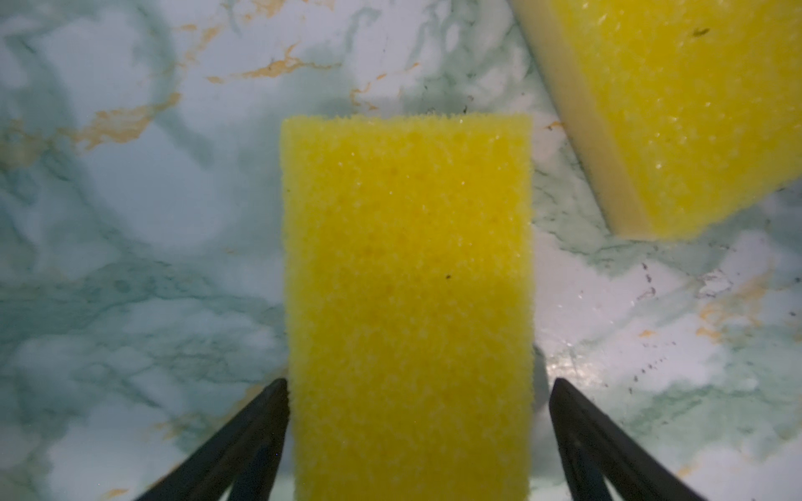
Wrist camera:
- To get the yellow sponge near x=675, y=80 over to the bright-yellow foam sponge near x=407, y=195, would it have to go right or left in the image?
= left
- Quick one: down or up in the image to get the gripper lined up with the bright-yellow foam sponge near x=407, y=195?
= up
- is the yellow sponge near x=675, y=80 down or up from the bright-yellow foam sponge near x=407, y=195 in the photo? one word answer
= up
